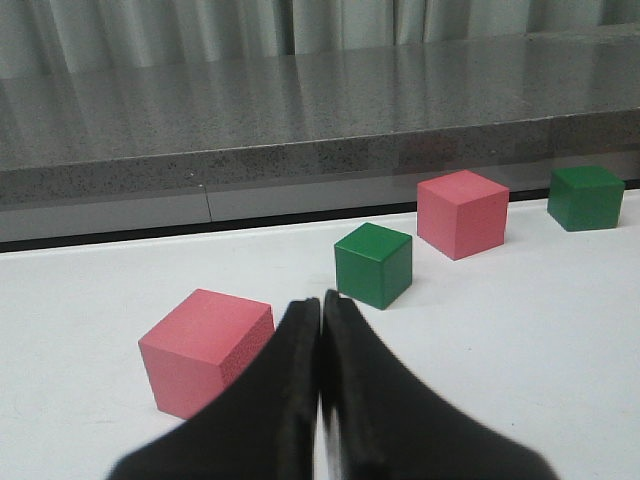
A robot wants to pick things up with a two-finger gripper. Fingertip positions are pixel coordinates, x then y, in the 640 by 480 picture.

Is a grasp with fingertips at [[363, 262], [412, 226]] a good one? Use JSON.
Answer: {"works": false, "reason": "finger_hits_object"}

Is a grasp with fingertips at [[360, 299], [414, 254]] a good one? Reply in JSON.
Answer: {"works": true}

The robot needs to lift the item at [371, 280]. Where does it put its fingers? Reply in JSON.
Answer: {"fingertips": [[327, 264], [426, 276]]}

